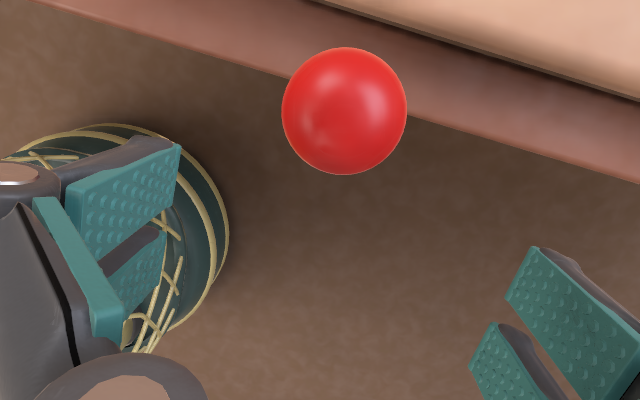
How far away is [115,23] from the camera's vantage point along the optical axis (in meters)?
0.248

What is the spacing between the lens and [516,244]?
3.482 feet

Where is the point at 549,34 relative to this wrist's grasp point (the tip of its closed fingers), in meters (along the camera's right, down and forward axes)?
(0.115, -0.108, 0.075)

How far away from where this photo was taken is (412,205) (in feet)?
3.405

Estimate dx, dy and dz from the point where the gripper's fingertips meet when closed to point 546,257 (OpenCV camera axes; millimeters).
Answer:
(62, -4, -13)

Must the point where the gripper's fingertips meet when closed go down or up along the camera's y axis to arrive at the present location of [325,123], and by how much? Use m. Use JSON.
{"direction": "up", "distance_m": 0.050}

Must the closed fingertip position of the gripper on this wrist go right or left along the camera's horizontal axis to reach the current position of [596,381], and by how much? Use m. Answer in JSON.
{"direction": "right", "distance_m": 0.056}

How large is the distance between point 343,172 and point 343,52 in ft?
0.152

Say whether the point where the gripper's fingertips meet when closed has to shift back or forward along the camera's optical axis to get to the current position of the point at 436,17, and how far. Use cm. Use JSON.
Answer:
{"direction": "forward", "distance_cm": 7.7}

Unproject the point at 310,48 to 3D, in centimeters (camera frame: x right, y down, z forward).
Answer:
(-0.6, -9.7, 24.7)

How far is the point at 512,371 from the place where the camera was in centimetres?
11.4

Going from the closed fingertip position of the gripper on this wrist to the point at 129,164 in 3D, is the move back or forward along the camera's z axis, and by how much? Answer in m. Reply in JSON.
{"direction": "back", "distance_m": 0.037}

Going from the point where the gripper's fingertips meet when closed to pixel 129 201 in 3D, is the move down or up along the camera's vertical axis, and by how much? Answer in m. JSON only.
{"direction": "up", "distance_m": 0.021}

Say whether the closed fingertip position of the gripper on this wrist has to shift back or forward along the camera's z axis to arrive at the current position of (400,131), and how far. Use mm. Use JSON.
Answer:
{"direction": "forward", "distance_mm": 25}

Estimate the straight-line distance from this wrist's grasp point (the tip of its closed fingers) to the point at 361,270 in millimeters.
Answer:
1007

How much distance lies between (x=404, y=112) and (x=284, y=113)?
0.048m

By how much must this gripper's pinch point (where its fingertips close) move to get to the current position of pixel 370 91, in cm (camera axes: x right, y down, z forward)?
(1.3, -6.1, 1.4)

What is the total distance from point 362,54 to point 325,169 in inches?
1.83

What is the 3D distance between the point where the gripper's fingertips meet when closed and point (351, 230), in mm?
949

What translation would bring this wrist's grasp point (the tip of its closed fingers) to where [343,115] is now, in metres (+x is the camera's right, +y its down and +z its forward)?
(0.003, -0.053, 0.016)
